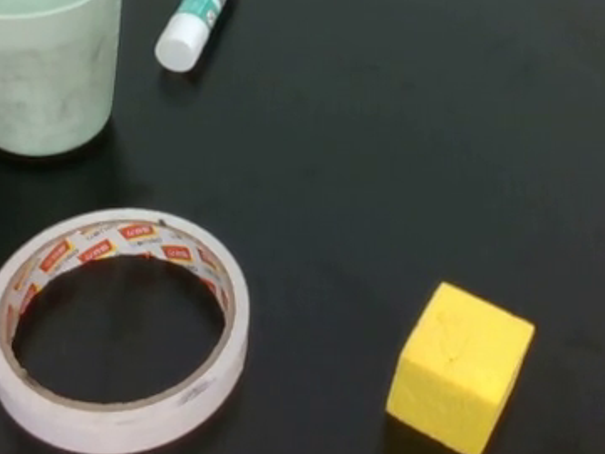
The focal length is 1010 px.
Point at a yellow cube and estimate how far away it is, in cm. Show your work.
Pixel: (460, 371)
Edges: (426, 436), (489, 302)
Size in the image = √((489 − 426)² + (436 − 302)²) = 148 px
Physical size ≈ 5.1 cm
Distance = focal length × physical size ÷ size in the image = 1010 × 5.1 ÷ 148 = 34.8 cm
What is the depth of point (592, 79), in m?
0.515
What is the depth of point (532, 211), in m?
0.442
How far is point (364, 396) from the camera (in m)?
0.365
